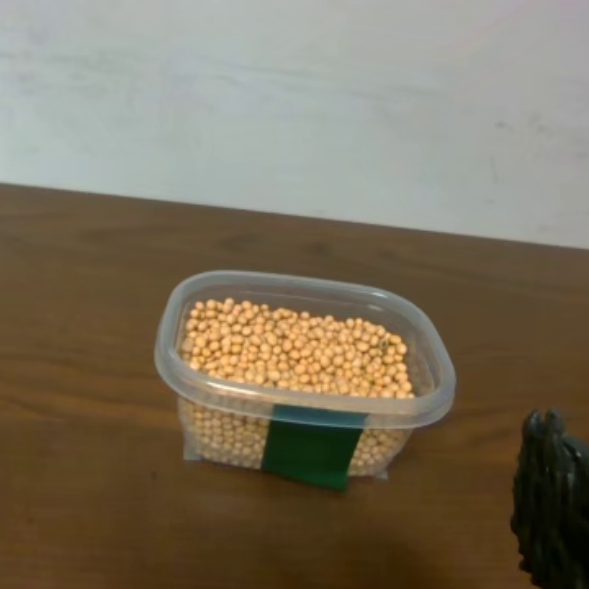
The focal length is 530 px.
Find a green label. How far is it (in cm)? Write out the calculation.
Pixel: (308, 450)
Edge pixels: (269, 432), (352, 452)
Span in pixels = sqrt((352 - 269)^2 + (452 - 432)^2) = 85 px
Real span: about 4.5 cm
Distance = focal length * real span / span in pixels = 530 * 4.5 / 85 = 28.1 cm
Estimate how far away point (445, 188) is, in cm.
60.6
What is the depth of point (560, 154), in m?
0.586
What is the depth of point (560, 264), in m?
0.593
